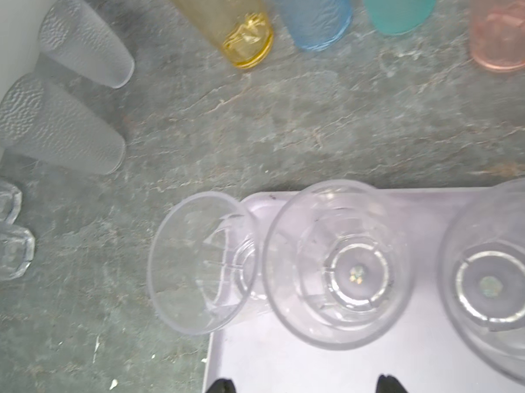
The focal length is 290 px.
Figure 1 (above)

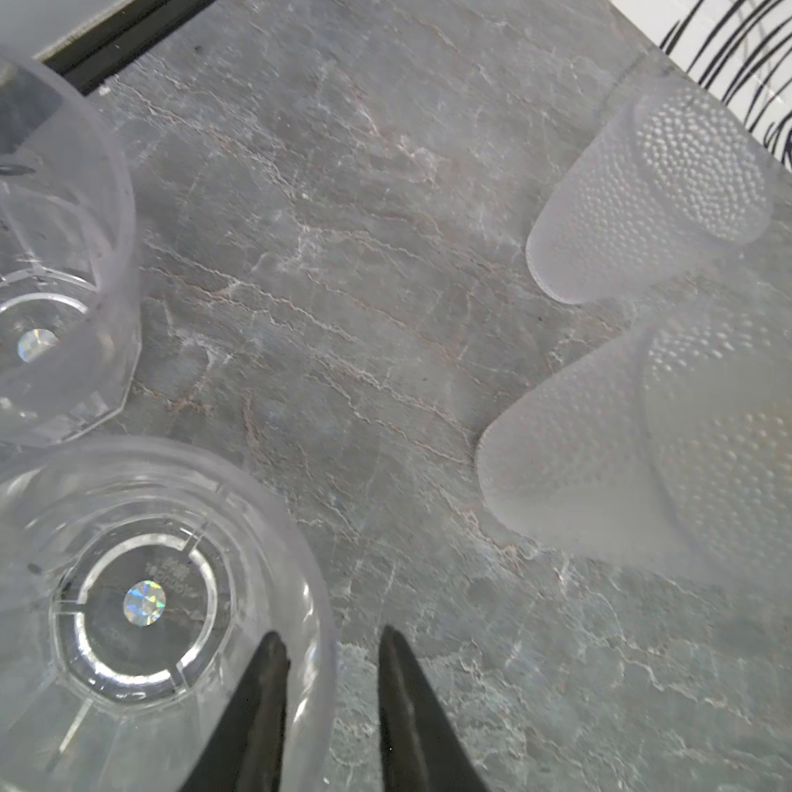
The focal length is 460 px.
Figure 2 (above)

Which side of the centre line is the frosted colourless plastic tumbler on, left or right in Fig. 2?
Right
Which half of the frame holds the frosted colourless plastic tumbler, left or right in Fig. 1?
Left
